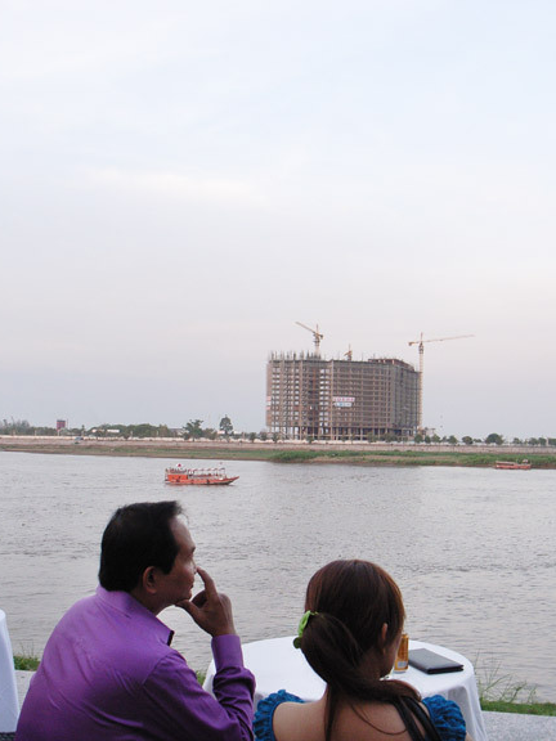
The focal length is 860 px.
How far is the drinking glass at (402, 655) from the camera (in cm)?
299.8
